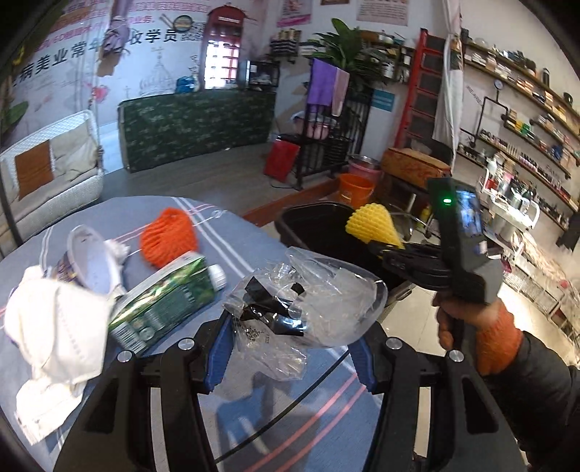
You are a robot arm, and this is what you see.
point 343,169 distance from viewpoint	2.0 metres
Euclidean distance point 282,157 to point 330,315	1.7 metres
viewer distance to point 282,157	1.6 metres
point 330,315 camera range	0.1 metres
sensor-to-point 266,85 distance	2.3 metres
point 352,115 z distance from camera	1.9 metres
